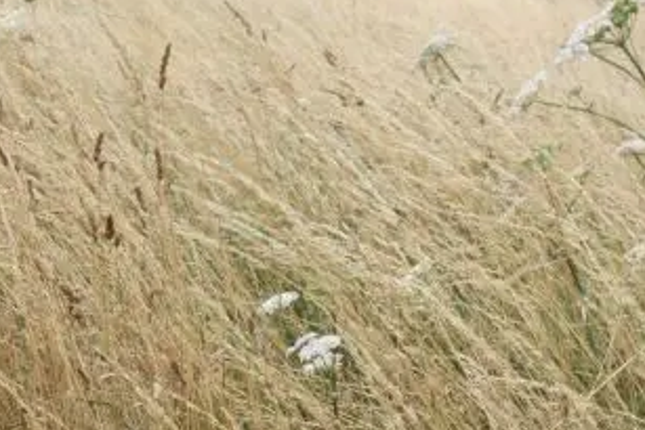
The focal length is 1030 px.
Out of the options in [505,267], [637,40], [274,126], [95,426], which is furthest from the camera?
[637,40]

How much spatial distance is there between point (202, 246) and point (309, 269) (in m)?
0.32

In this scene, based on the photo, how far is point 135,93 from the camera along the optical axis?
3.39 metres

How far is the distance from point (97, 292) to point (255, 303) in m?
0.43

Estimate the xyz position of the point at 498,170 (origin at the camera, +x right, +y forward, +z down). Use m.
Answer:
(0.49, 2.84, -0.12)

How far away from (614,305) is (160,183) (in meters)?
1.06

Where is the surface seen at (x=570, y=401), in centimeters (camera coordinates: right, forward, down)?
(47, 196, 35)

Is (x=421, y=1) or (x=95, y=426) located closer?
(x=95, y=426)

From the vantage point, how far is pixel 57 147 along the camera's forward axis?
8.94 feet

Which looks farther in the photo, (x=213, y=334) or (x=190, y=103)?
(x=190, y=103)

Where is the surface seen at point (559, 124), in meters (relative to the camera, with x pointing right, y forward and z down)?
(0.82, 3.55, -0.31)

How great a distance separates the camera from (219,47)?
438cm

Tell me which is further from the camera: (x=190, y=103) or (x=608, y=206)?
(x=190, y=103)

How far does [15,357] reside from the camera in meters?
2.17

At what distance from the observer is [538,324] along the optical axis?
2.21 m

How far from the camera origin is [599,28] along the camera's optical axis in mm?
2665

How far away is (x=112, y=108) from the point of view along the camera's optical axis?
328cm

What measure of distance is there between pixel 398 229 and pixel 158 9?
3.06m

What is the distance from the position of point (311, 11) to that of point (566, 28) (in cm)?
175

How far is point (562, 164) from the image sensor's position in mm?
3239

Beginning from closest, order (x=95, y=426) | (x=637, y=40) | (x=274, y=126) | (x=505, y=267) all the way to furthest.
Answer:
1. (x=95, y=426)
2. (x=505, y=267)
3. (x=274, y=126)
4. (x=637, y=40)

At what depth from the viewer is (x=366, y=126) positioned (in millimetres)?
3051

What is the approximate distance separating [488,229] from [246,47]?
1.75m
